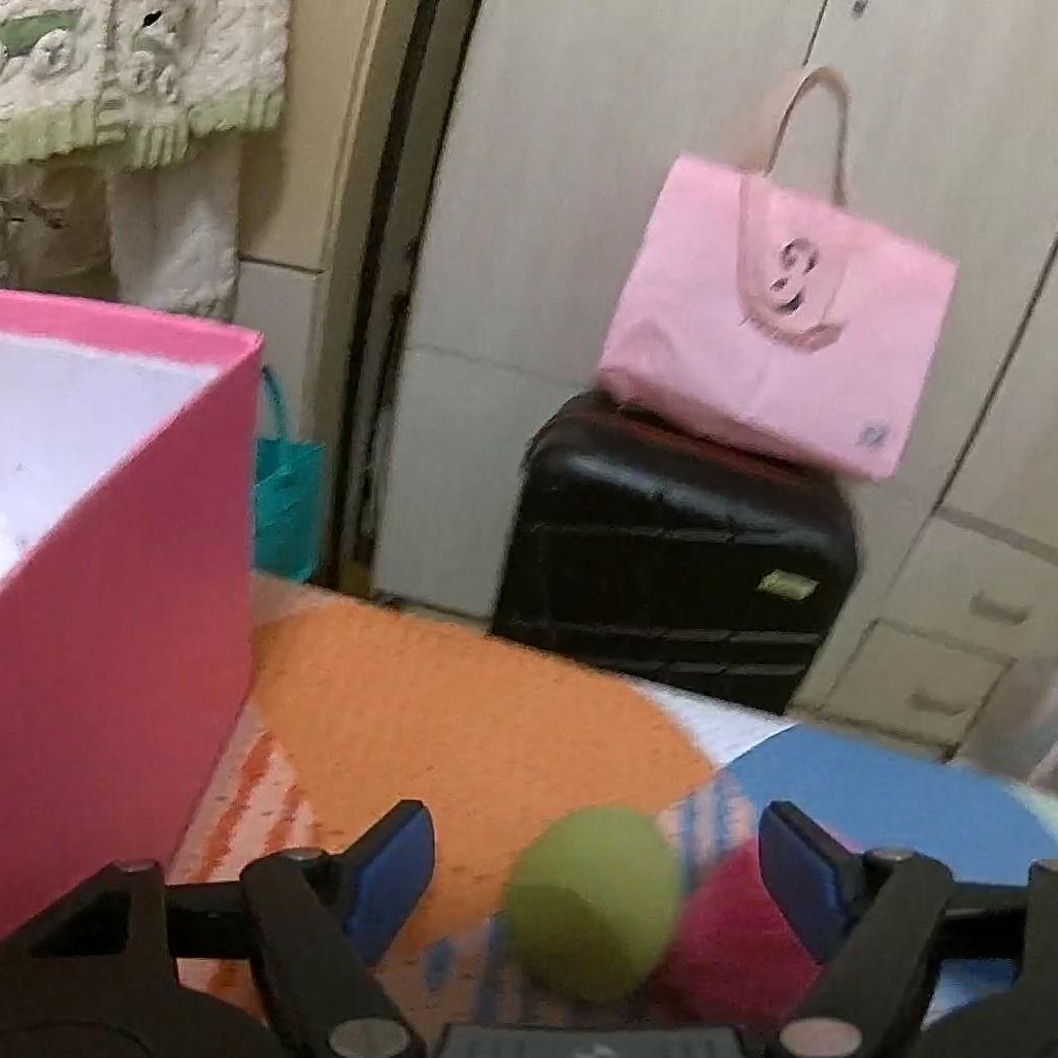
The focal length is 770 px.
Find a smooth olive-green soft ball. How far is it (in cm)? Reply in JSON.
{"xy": [593, 903], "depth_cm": 15.5}
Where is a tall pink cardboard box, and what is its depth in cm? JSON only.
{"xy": [67, 661], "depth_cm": 9.9}
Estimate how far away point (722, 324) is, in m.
0.696
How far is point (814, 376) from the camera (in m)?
0.703
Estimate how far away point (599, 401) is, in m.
0.807
